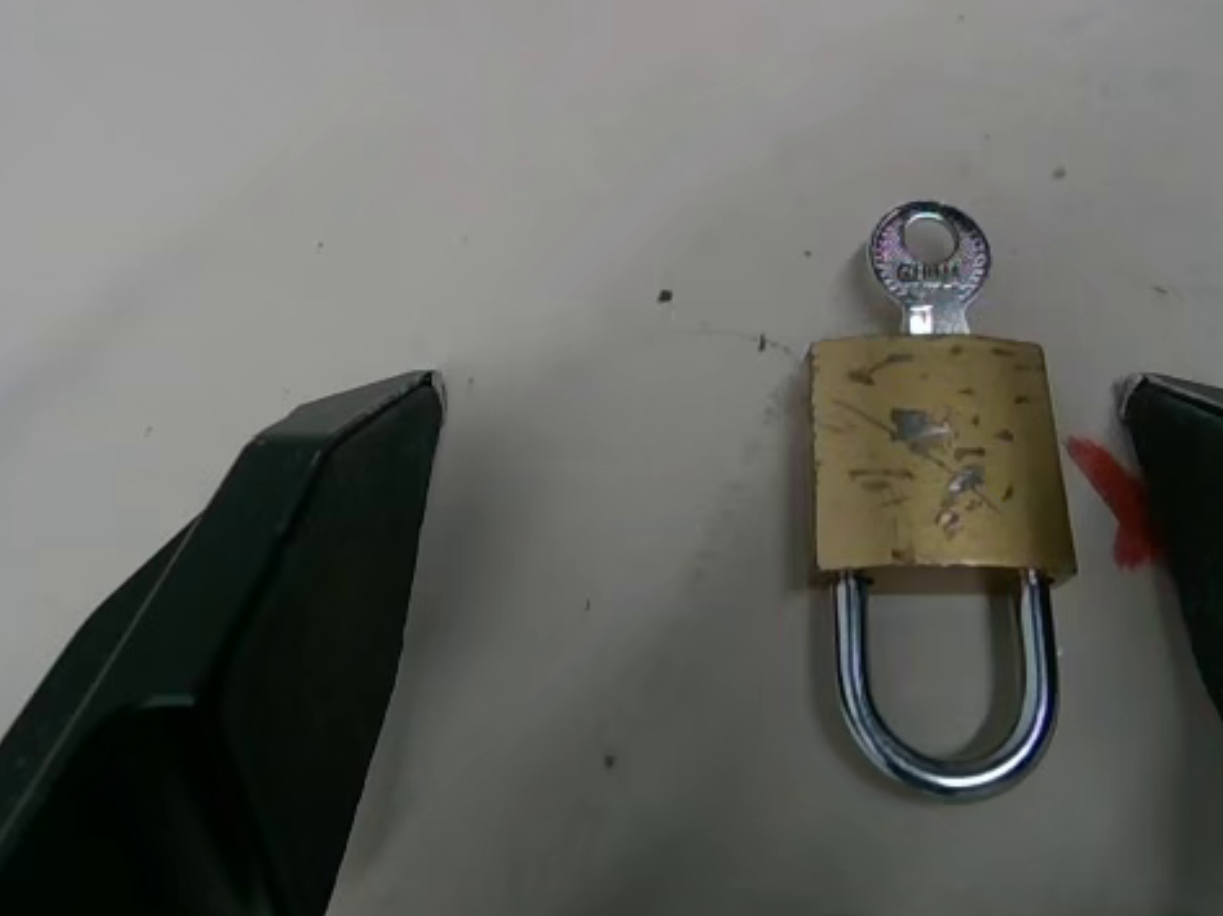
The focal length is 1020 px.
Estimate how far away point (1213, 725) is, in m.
0.089
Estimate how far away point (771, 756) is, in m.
0.088
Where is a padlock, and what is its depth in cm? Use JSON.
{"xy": [934, 433], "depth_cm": 9.1}
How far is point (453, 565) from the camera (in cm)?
9.6
